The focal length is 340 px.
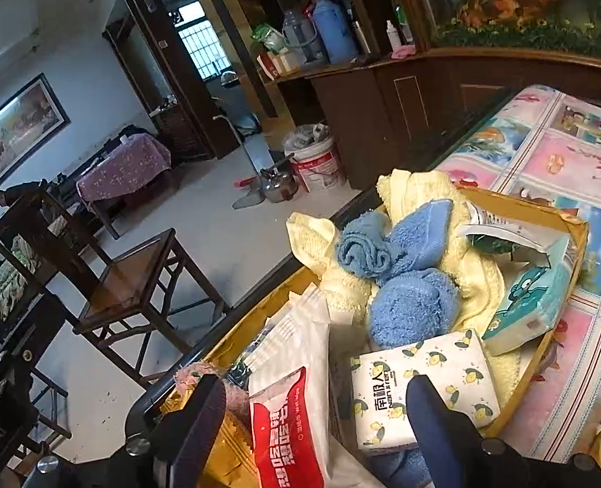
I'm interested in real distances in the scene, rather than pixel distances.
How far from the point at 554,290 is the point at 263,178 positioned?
2212mm

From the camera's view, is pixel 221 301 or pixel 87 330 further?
pixel 221 301

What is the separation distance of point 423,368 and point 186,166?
170.07 inches

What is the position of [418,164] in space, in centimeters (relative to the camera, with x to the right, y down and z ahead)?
(15.1, -10.7, 41.4)

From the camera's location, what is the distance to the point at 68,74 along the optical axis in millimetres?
3525

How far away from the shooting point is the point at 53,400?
4.868 feet

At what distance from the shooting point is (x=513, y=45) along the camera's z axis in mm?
916

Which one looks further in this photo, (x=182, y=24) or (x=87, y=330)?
(x=182, y=24)

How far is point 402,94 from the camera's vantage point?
1.36 meters

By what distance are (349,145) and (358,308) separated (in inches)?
64.76

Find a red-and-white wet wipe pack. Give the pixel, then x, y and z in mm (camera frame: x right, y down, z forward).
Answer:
[286,441], at (-7, 84, 127)

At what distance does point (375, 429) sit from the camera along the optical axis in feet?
0.46

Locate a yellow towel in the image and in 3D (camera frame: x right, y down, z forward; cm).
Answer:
(423, 189), at (9.7, -4.6, 25.5)

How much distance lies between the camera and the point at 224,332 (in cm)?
31.0

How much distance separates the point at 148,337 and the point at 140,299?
20.77 inches

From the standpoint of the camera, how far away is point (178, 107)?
3.48m

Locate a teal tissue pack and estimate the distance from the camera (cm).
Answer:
[533,299], 14.4 cm

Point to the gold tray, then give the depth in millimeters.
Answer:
(579, 255), 160 millimeters

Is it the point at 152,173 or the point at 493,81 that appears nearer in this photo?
the point at 493,81

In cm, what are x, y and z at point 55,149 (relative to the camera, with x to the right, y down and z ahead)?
(-349.4, -149.8, 377.0)

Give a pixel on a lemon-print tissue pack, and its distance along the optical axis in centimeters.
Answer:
(451, 369), 14.7 centimeters

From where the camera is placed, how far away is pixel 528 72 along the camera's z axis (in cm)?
91.6
